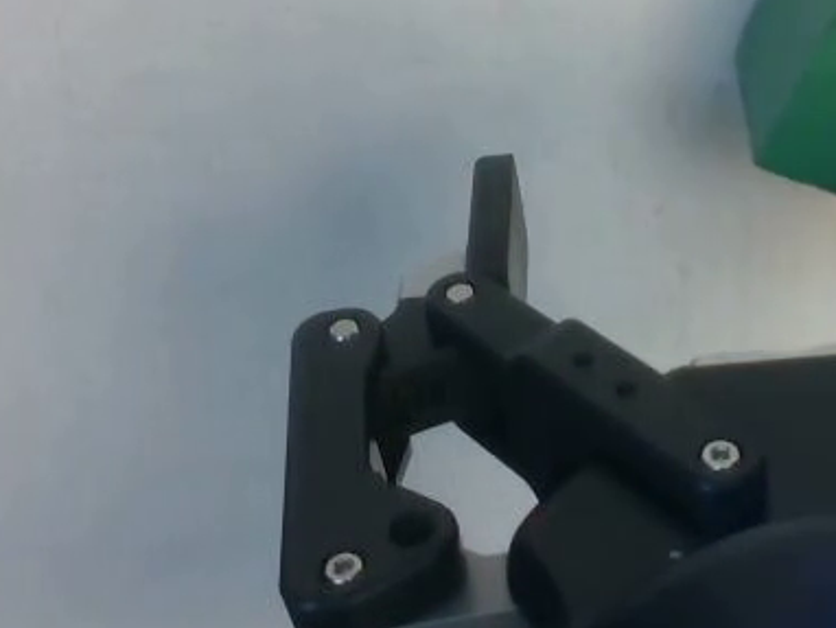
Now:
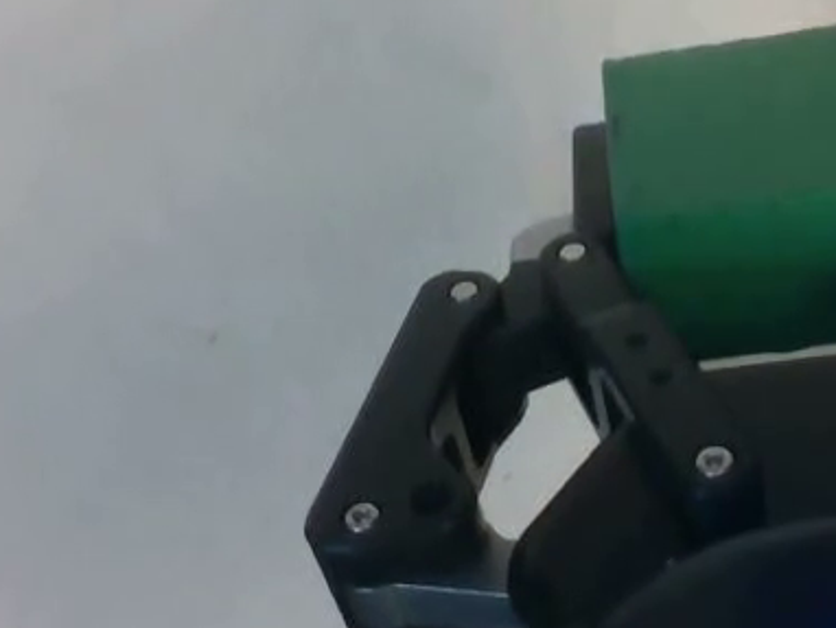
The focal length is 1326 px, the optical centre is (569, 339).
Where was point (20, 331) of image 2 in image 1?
[219, 139]
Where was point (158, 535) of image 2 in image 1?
hidden
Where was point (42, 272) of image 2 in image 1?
[273, 54]
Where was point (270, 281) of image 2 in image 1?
[589, 121]
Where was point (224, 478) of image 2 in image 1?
hidden
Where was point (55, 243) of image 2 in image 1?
[304, 12]
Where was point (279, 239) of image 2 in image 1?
[622, 59]
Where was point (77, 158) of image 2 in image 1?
out of view
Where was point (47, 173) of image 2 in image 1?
out of view
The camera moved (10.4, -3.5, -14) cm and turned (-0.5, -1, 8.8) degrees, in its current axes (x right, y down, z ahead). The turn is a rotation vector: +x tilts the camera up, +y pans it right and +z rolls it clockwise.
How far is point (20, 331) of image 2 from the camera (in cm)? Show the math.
Same point in image 1: (219, 139)
Lens distortion: small
Corrected for the turn = (219, 139) rotated by (0.5, 1, -8.8) degrees = (216, 182)
Shift in x = 216 - 20 = 196 px
Pixels from centre = 216 - 569 = -353 px
Depth = (focal length × move right - pixels from centre × move ahead) / shift = (1326 × 10.4 - (-353) × (-14)) / 196 = (13790.4 - 4942) / 196 = 8848.4 / 196 = 45.1 cm
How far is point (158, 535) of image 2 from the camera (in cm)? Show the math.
Same point in image 1: hidden, so can't triangulate
Estimated depth ≈ 52.5 cm
